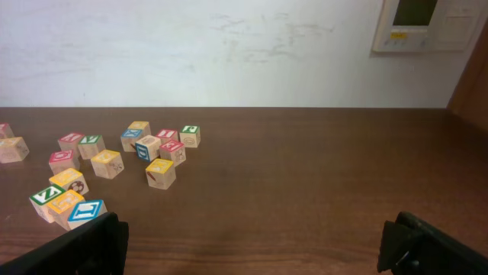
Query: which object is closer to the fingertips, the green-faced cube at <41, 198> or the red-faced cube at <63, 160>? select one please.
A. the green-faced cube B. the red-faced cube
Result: A
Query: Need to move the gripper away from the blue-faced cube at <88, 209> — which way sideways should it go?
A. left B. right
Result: B
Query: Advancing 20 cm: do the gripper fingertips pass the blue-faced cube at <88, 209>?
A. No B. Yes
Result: B
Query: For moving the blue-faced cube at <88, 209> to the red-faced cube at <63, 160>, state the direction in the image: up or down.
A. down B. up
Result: B
